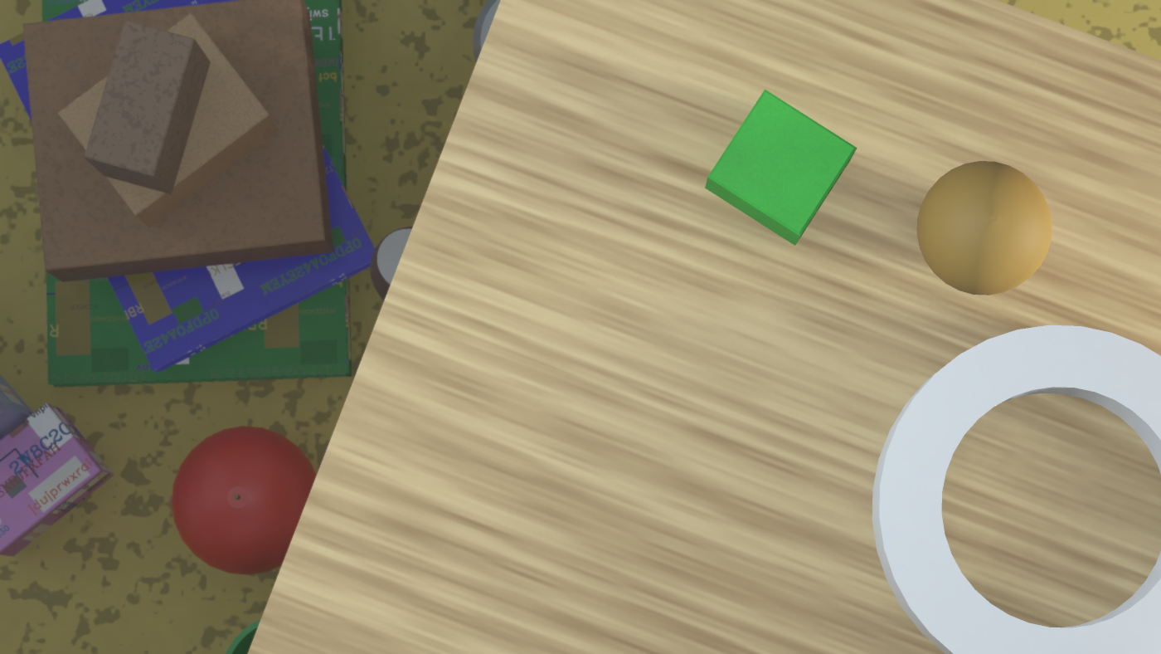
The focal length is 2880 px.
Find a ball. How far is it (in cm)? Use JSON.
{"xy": [984, 227], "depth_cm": 89.8}
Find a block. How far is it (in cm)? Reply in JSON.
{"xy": [779, 167], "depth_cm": 91.9}
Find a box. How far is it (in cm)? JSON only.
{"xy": [226, 210], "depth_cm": 147.2}
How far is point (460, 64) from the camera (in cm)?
156.3
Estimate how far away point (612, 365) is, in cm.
93.7
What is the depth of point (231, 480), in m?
1.469
